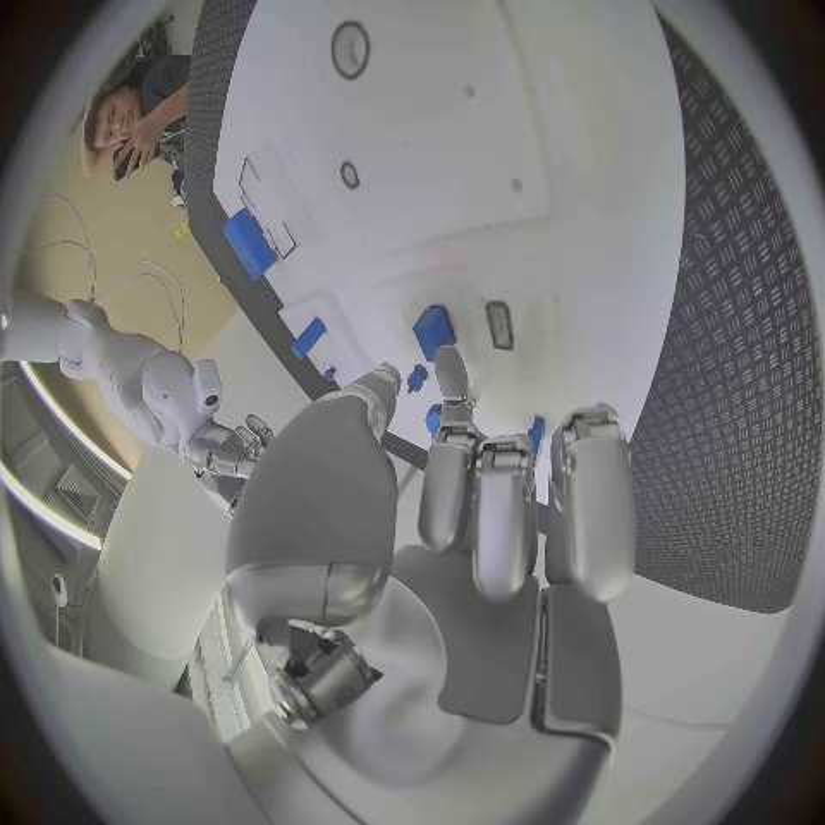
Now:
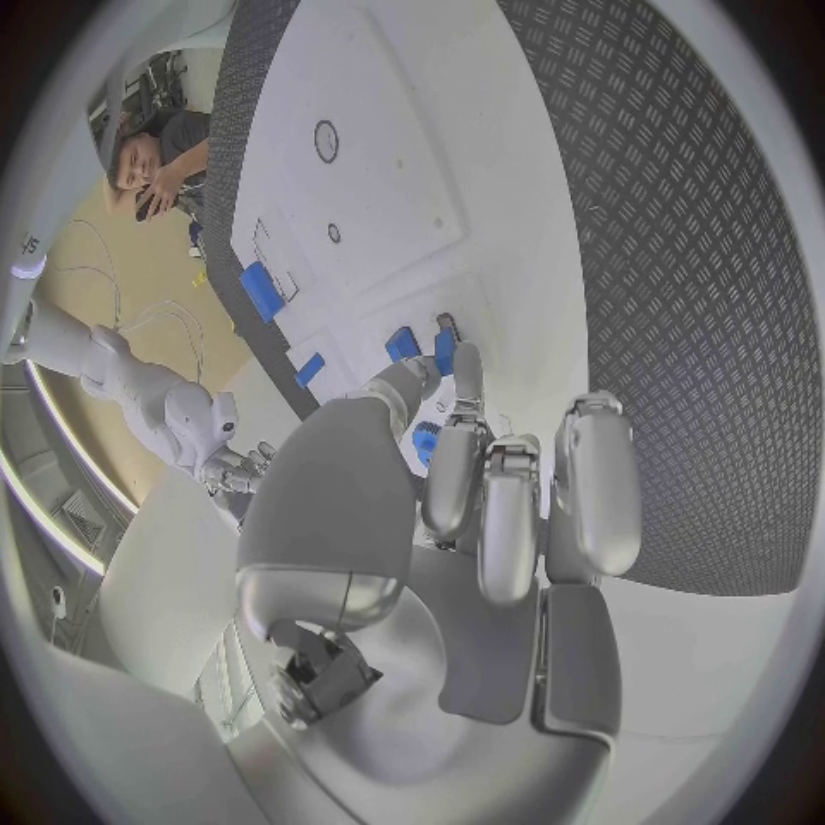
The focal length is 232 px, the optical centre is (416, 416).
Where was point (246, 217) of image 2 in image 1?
[231, 157]
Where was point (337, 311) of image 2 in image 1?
[345, 273]
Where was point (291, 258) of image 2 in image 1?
[287, 206]
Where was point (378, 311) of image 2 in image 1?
[403, 280]
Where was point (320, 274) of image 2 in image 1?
[325, 226]
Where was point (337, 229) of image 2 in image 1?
[355, 170]
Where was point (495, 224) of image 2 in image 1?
[590, 210]
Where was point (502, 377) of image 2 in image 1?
[550, 379]
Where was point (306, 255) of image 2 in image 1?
[307, 202]
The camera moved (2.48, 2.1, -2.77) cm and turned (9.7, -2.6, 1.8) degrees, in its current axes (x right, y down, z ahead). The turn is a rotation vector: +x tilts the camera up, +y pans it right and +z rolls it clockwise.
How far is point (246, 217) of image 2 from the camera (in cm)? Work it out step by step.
Same point in image 1: (231, 157)
Lens distortion: too large to triangulate
Depth by eye ≈ 19.3 cm
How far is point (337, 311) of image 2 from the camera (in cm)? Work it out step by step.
Same point in image 1: (345, 273)
Lens distortion: too large to triangulate
Depth by eye ≈ 20.0 cm
